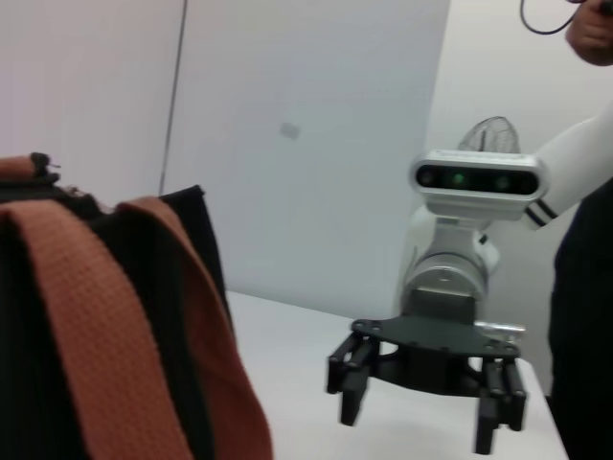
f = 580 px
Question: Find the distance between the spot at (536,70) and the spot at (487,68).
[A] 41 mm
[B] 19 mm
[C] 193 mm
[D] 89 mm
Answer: [C]

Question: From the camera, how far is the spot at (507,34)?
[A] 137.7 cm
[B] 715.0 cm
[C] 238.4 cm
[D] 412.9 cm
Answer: [C]

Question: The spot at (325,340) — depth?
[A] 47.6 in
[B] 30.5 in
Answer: [B]

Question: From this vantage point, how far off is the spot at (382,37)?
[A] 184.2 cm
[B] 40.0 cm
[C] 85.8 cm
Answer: [C]

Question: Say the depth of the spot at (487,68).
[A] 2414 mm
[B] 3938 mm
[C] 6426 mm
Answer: [A]

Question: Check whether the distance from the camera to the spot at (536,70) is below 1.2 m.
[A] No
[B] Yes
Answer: [A]

